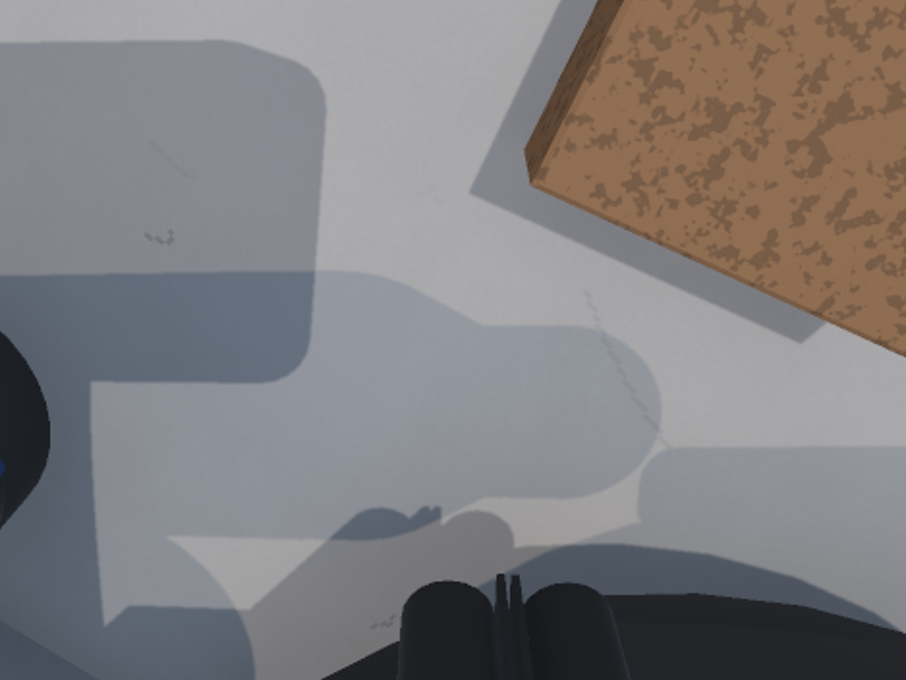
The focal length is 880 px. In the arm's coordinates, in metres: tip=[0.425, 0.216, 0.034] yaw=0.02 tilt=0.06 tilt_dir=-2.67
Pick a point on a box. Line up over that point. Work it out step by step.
Box: at (792, 45)
Spot straight below the gripper: (501, 492)
Offset right in the picture ≈ 0.030 m
Offset up in the picture ≈ 0.075 m
Picture right, in the arm's axes = (cos(yaw), sin(yaw)) = (cos(0.02), sin(0.02)) = (1.000, 0.020)
Picture up, in the arm's axes = (-sin(yaw), cos(yaw)) = (-0.020, 1.000)
Move = offset right * picture right + offset up * picture up = 0.030 * (1.000, 0.020) + 0.075 * (-0.020, 1.000) = (0.028, 0.076) m
New position = tip + move = (0.425, 0.216) + (0.028, 0.076) = (0.453, 0.292) m
Distance to move = sqrt(0.028^2 + 0.076^2) = 0.081 m
Lined up before moving (within 0.02 m)? 0.081 >= 0.02, so no
